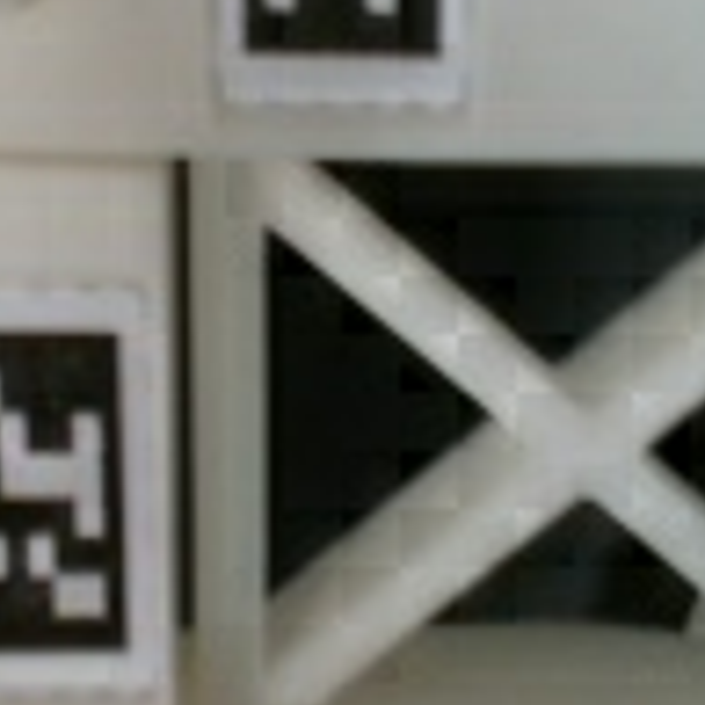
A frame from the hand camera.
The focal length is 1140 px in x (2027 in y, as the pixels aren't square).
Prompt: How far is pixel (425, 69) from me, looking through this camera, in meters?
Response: Approximately 0.126 m.

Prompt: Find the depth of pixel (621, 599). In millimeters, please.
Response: Depth: 234 mm.

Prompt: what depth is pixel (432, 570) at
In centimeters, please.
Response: Depth: 14.5 cm.

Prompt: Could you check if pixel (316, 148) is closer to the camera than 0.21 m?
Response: Yes

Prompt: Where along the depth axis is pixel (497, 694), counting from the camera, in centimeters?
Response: 15.8 cm.

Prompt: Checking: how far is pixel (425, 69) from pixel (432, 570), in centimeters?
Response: It's about 3.8 cm.

